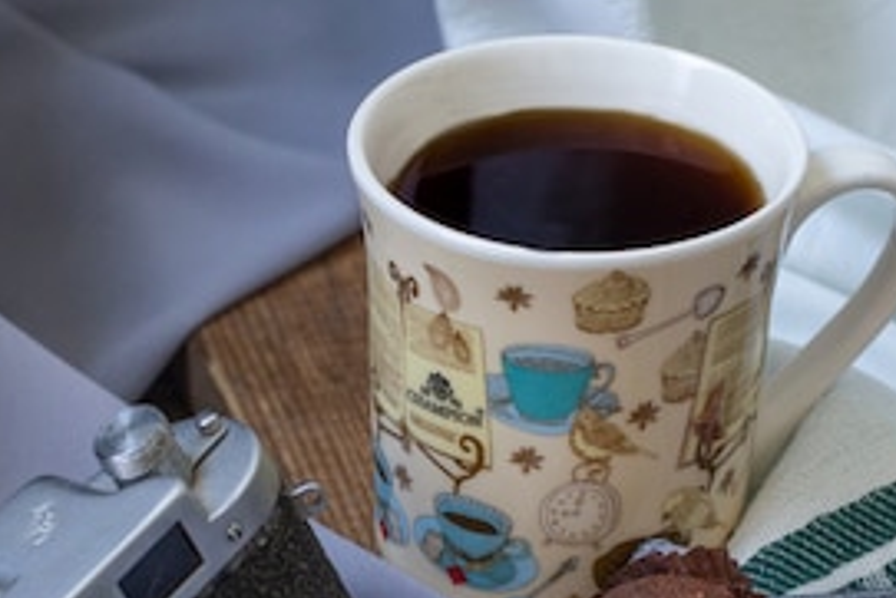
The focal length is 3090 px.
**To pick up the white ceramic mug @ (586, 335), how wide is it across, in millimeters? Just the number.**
86

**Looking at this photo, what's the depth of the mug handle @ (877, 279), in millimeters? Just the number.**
563

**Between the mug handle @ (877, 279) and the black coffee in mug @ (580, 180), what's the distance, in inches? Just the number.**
2.3

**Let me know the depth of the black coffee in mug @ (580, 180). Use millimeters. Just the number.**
548

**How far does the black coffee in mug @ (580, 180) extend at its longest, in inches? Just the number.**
2.5

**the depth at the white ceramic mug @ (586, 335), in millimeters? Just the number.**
517

